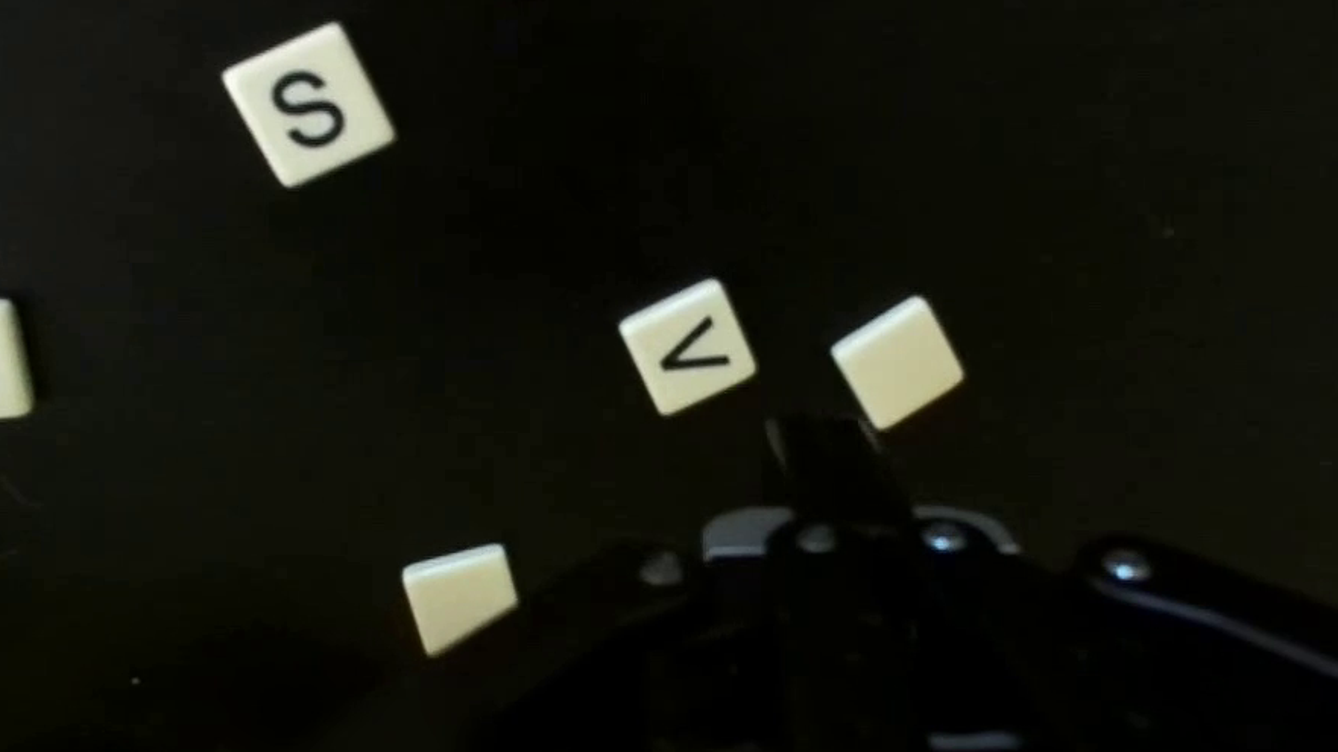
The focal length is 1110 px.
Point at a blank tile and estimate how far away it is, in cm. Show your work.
Position in the image: (895, 357)
Endpoints: (854, 390), (944, 336)
Size in the image = sqrt((944 - 854)**2 + (390 - 336)**2) = 105 px
Actual size ~ 1.9 cm
Depth = focal length * actual size / size in the image = 1110 * 1.9 / 105 = 20.1 cm
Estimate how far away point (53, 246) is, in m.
0.171
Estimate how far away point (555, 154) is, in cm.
17.8
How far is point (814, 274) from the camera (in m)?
0.194
